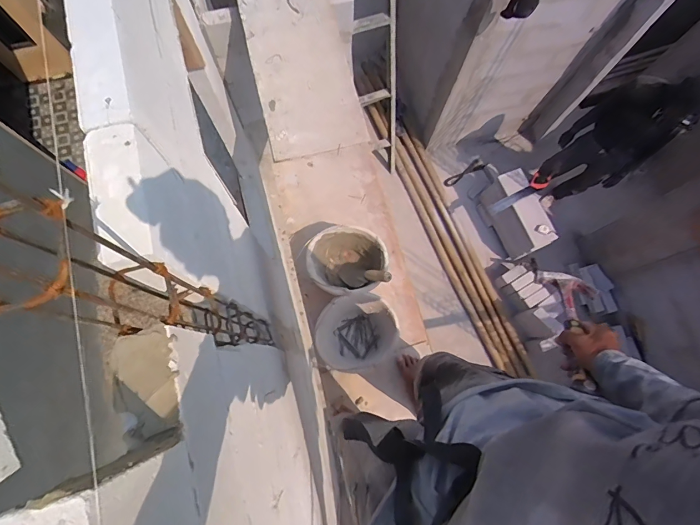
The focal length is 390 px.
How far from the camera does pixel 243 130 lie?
8.544ft

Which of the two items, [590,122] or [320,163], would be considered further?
[590,122]

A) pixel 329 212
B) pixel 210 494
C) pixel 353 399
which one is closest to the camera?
pixel 210 494

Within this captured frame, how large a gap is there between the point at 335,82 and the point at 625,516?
162.1 centimetres

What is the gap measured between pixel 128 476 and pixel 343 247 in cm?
105.4

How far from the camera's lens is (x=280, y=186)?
1.469 meters

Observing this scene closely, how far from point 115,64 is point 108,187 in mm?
210

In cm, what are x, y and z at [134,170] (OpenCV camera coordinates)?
(-31.2, -13.4, 56.1)

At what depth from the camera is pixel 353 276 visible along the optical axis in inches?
52.02

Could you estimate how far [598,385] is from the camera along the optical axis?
54.9 centimetres

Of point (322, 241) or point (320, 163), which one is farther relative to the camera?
point (320, 163)

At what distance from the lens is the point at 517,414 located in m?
0.424

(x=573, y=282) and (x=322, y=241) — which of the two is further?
(x=322, y=241)

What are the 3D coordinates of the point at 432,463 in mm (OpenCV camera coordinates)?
(88, 215, 416)

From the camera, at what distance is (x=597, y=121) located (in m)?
2.240

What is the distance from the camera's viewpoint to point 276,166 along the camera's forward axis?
144.2 centimetres

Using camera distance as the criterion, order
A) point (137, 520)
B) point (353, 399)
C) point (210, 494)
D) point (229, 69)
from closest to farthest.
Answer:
point (137, 520)
point (210, 494)
point (353, 399)
point (229, 69)

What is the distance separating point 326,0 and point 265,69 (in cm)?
42.7

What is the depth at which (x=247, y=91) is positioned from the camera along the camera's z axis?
2.327 metres

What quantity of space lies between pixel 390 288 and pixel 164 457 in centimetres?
100.4

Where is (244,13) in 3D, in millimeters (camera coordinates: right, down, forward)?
(-464, -1096, 1710)

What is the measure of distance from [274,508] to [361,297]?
0.599m

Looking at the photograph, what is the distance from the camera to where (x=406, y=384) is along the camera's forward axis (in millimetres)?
1289
